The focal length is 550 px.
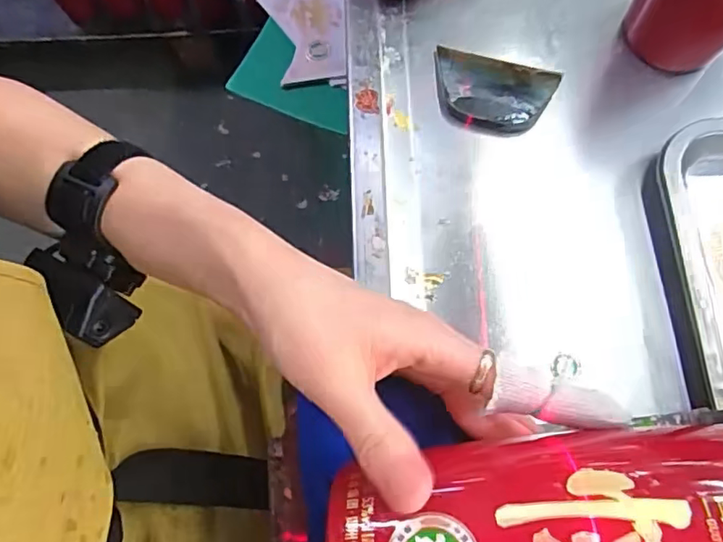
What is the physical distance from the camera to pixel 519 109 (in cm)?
38.6

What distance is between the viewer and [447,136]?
389 mm

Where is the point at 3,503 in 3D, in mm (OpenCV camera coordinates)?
(-103, 67, 160)

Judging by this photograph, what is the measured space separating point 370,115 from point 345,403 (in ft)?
0.765

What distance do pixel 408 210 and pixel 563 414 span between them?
0.175 metres

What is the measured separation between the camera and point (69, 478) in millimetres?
194

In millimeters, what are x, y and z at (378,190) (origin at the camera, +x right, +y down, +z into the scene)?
(11, -54, 367)

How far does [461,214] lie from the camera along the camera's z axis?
0.367 meters

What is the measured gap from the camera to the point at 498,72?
15.60 inches

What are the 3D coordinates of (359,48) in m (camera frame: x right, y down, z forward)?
(-0.001, -0.163, 0.403)

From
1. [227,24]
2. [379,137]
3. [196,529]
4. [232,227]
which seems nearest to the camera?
[232,227]

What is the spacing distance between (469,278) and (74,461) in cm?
24.1

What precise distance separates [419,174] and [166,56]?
0.973 meters

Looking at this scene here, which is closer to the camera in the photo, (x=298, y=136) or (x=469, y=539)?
(x=469, y=539)

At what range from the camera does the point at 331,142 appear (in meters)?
1.246

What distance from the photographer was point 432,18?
1.379 feet

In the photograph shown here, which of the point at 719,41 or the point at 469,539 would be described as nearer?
the point at 469,539

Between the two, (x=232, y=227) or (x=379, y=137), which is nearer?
(x=232, y=227)

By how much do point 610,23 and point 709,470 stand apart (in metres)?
0.354

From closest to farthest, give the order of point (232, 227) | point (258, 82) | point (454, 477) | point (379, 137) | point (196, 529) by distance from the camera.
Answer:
point (454, 477)
point (232, 227)
point (196, 529)
point (379, 137)
point (258, 82)

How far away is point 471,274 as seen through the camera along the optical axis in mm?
354

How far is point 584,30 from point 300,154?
904 millimetres

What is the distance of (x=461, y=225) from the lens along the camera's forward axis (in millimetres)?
364
